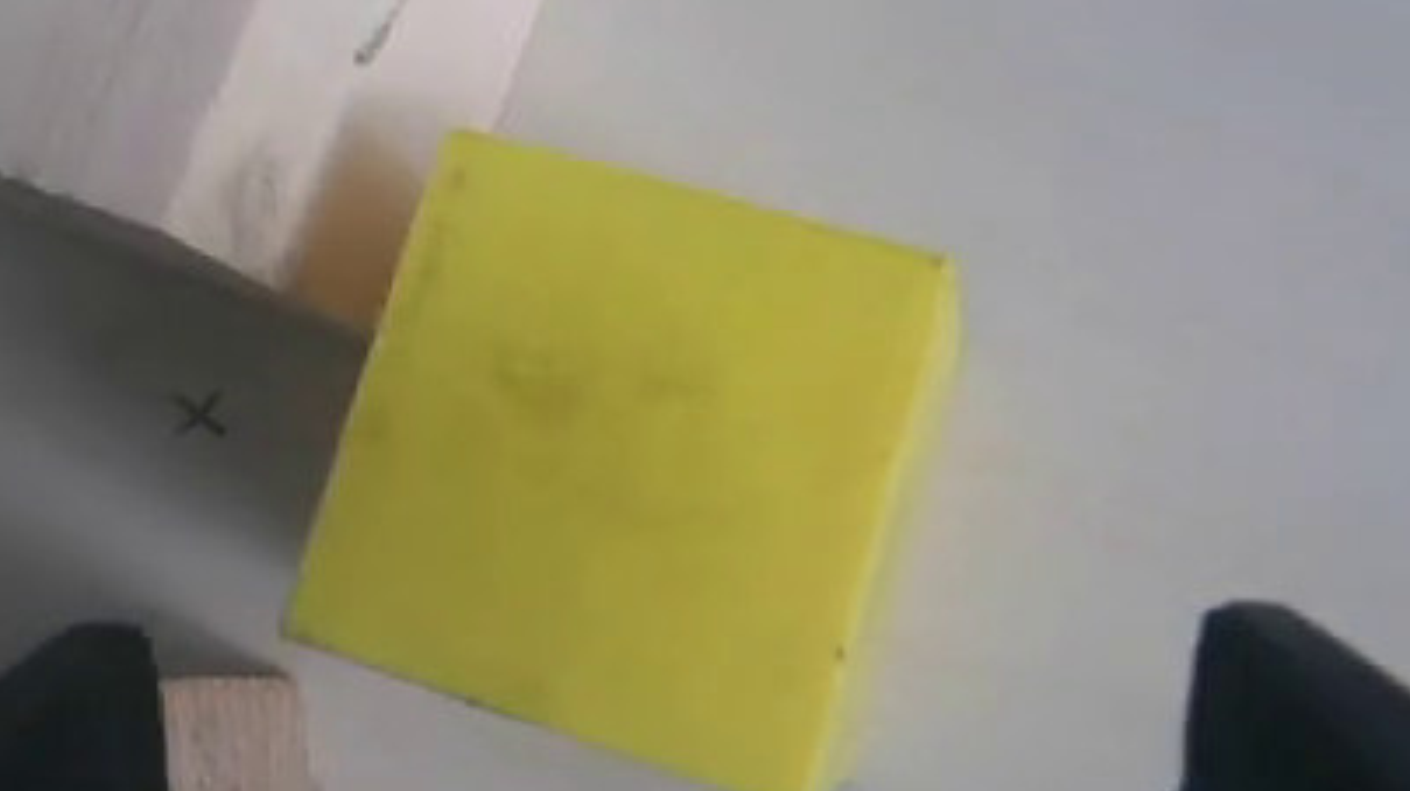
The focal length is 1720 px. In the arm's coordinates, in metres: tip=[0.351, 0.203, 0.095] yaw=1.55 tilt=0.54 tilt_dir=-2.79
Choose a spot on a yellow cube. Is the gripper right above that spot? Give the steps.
Yellow cube: pixel (642, 414)
Spot straight below the gripper: (775, 678)
Error right in the image: about -0.015 m
Error up in the image: about 0.027 m
Image right, in the arm's axes = (cos(yaw), sin(yaw)) = (cos(1.55), sin(1.55)) = (0.021, 1.000)
Image up, in the arm's axes = (-sin(yaw), cos(yaw)) = (-1.000, 0.021)
Move = error right * image right + error up * image up = -0.015 * (0.021, 1.000) + 0.027 * (-1.000, 0.021) = (-0.027, -0.014) m
New position = tip + move = (0.351, 0.203) + (-0.027, -0.014) = (0.324, 0.189) m
Distance to move = sqrt((-0.027)^2 + (-0.014)^2) = 0.030 m
Lined up (within 0.02 m)? 0.030 >= 0.02, so no
